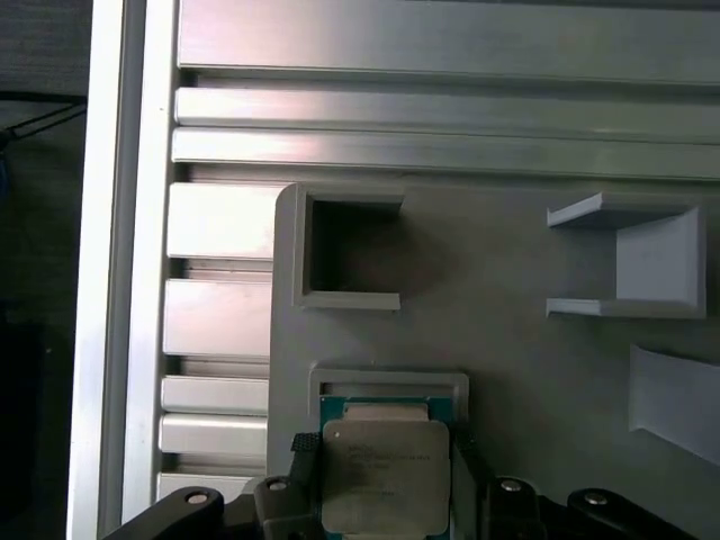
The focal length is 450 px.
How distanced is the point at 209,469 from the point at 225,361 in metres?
0.045

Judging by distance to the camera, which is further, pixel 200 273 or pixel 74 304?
pixel 74 304

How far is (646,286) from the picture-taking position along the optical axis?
15.6 cm

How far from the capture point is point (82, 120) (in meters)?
1.052

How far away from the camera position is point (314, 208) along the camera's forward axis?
0.465 ft

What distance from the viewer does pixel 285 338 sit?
17.5 cm

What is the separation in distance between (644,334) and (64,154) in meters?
1.230

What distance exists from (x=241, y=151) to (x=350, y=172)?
46mm

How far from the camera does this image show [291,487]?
10.9 centimetres

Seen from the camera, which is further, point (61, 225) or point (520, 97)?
point (61, 225)

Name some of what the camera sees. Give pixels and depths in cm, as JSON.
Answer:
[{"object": "cpu", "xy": [381, 473], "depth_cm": 14.6}]

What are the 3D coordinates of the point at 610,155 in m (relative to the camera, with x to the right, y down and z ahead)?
(0.104, -0.049, 0.183)

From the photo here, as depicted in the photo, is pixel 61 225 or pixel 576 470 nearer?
pixel 576 470

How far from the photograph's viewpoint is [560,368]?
6.83 inches

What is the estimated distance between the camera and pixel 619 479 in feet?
0.565

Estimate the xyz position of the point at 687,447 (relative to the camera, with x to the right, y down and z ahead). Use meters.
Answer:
(0.109, 0.057, 0.146)

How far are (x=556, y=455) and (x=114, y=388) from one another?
0.592 ft

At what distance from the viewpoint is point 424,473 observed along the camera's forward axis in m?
0.146
